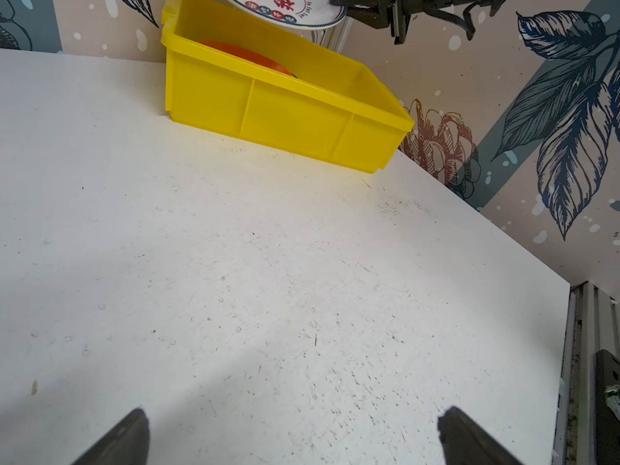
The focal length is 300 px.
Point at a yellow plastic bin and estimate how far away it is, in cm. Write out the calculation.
Pixel: (284, 113)
Opposite edges: (165, 51), (411, 117)
Apparent size = sqrt((411 - 165)**2 + (117 - 51)**2) = 255 px
Real size ~ 35.2 cm
Depth = focal length * real size / apparent size = 300 * 35.2 / 255 = 41.4 cm
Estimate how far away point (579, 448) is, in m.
0.289
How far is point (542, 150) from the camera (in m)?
0.539
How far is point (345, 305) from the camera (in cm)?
29.8
